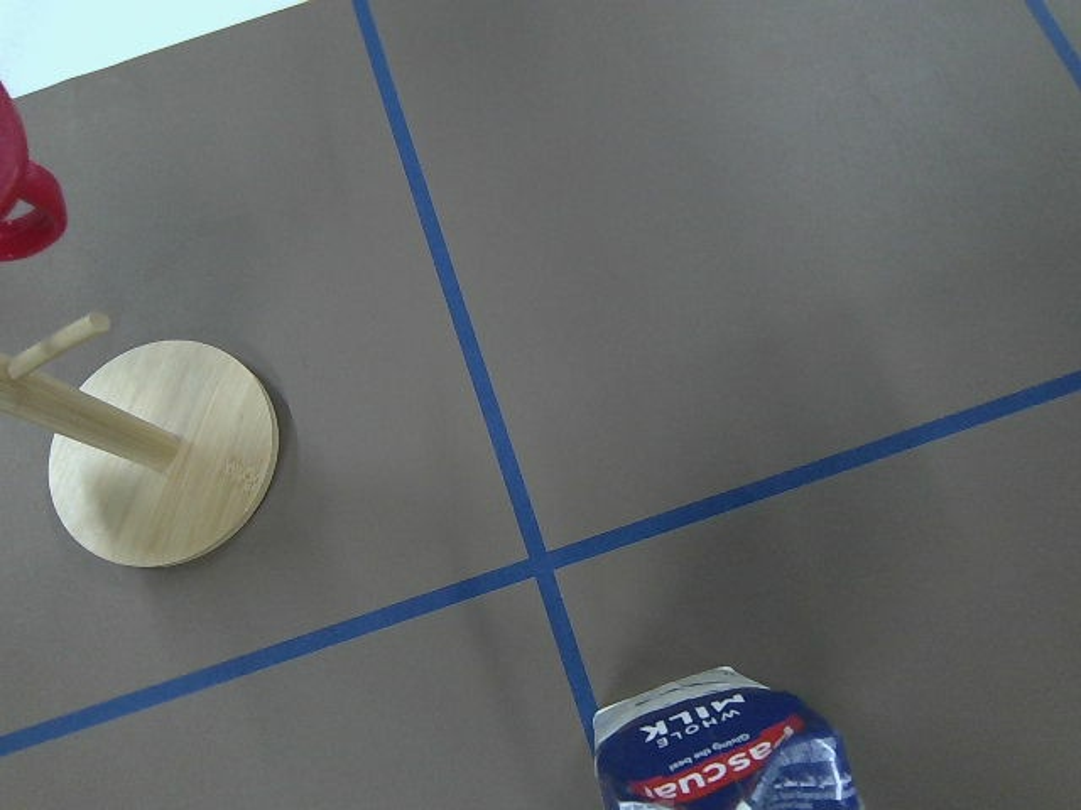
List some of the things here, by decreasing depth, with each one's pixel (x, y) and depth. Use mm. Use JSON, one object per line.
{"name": "wooden mug holder", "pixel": [168, 449], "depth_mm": 434}
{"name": "blue milk carton", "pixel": [720, 738], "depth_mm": 254}
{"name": "red mug", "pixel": [21, 178], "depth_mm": 203}

